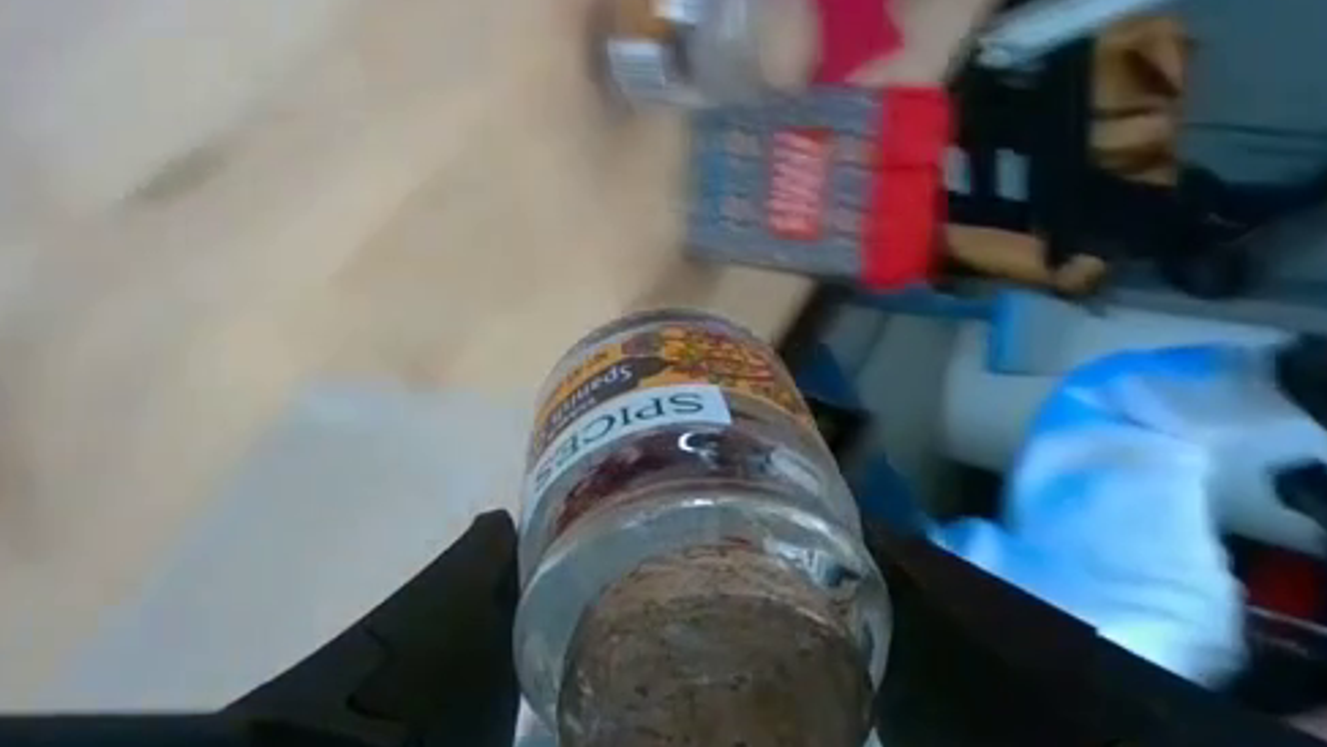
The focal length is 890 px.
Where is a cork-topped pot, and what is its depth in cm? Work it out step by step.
Location: (701, 562)
Opposite edges: (521, 572), (876, 572)
Size in pixels = 876 - 521 = 355 px
Actual size ~ 3.4 cm
Depth = focal length * actual size / size in pixels = 890 * 3.4 / 355 = 8.5 cm
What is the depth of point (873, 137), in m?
0.277
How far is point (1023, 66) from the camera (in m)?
0.661
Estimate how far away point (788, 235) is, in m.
0.302
